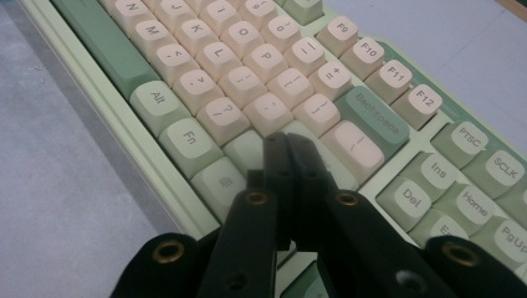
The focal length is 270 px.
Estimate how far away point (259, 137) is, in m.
0.12
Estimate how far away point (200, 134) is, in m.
0.11
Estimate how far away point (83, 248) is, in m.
0.11
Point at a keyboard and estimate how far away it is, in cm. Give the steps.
Location: (261, 68)
Edge pixels: (87, 97), (521, 152)
Apparent span = √((521 − 87)² + (152 − 97)²) = 437 px
True span ≈ 21.6 cm
Depth = focal length × true span ÷ apparent span = 270 × 21.6 ÷ 437 = 13.3 cm
